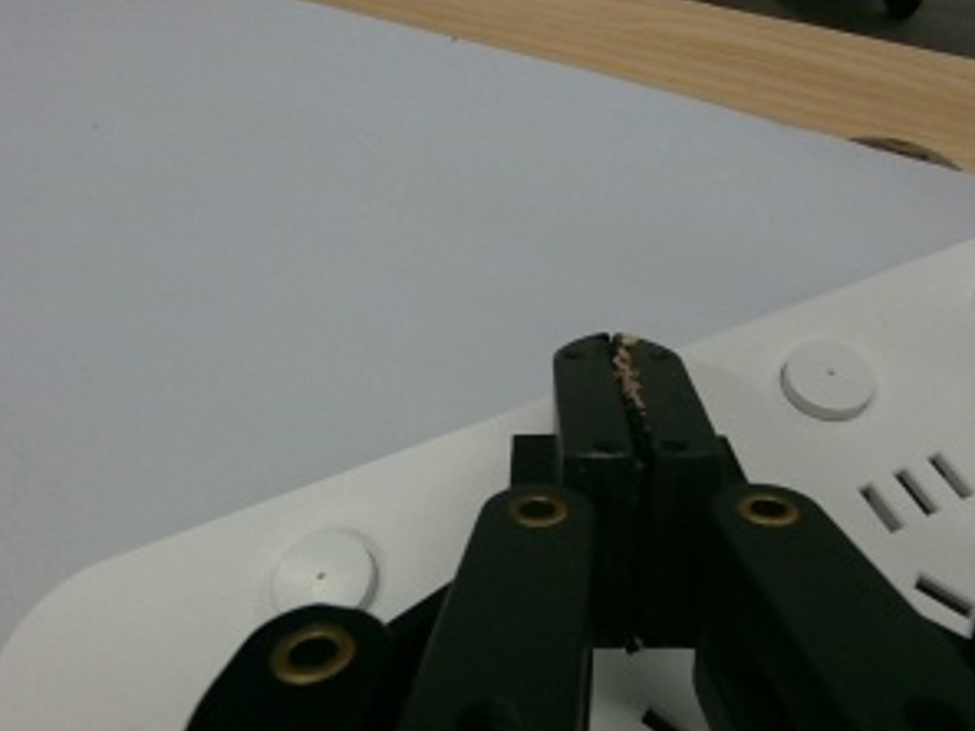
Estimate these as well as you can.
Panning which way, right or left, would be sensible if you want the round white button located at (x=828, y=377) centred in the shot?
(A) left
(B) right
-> B
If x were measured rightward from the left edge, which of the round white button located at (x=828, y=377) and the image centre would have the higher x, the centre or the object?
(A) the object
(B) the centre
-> A
